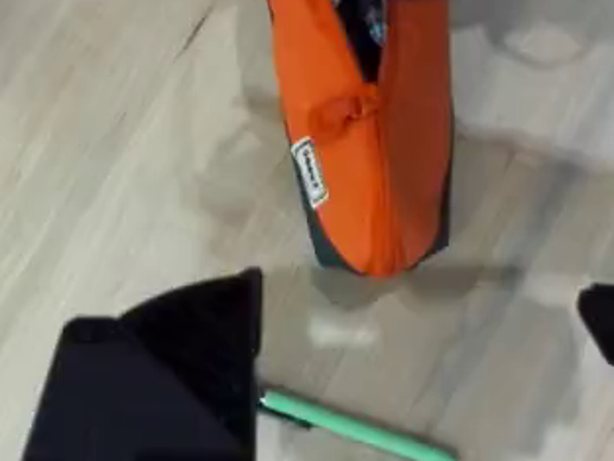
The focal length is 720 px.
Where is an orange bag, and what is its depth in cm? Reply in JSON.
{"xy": [367, 129], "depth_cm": 34.7}
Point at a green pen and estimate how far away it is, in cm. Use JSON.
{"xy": [282, 404], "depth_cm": 41.5}
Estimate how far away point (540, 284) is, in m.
0.417
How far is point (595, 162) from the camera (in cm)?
42.4
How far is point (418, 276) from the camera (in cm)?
42.5
